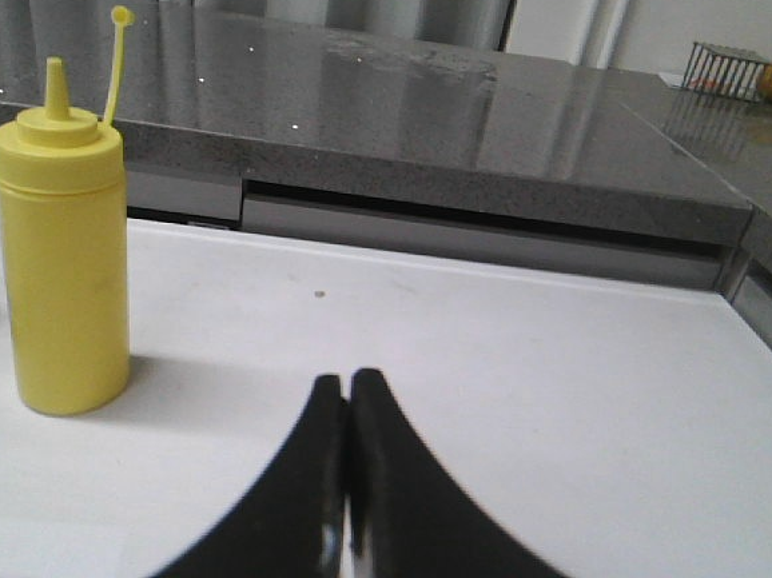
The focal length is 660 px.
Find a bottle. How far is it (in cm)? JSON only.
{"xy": [59, 171], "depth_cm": 30.9}
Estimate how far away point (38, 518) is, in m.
0.321
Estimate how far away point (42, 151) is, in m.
0.310
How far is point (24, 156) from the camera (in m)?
0.305
